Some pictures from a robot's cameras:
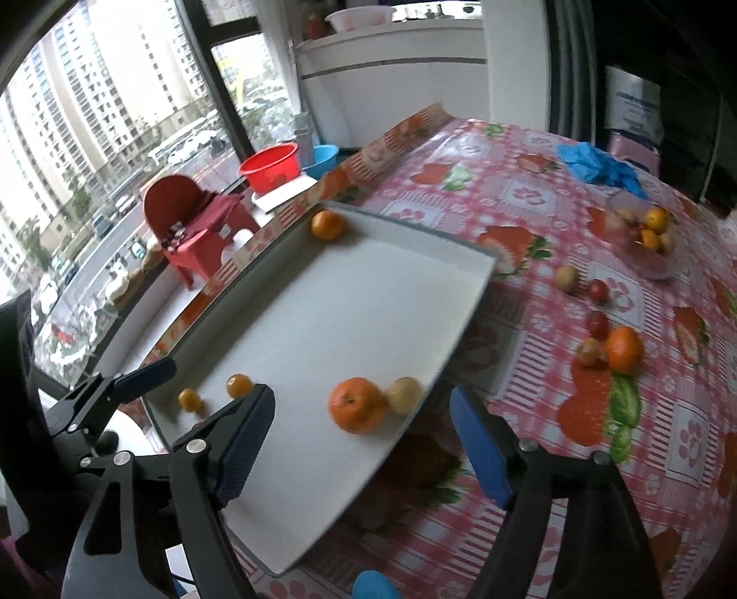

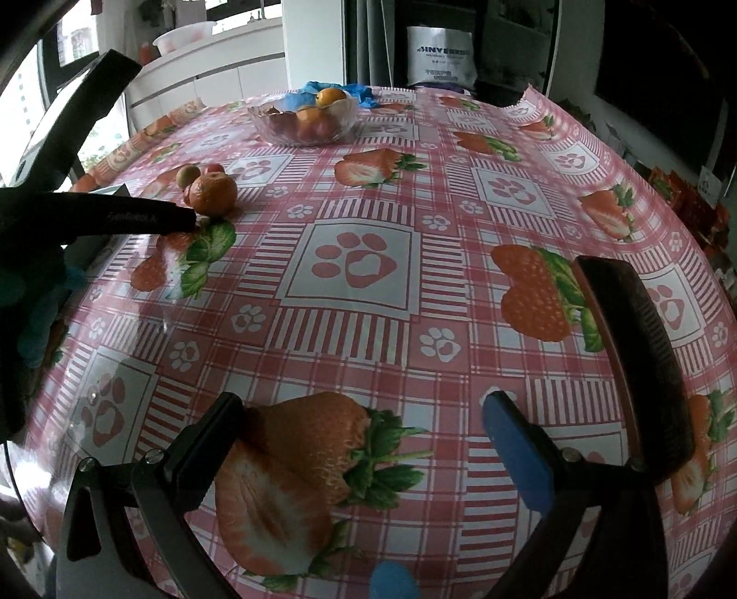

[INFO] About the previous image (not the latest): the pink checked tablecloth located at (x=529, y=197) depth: 30 cm
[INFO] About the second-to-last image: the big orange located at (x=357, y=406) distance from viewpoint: 17 cm
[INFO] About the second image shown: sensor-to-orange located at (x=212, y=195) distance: 17 cm
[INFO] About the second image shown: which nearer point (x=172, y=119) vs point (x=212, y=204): point (x=212, y=204)
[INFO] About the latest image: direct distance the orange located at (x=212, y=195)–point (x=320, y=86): 42 cm
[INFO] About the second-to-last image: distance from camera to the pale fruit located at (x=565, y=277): 21 cm
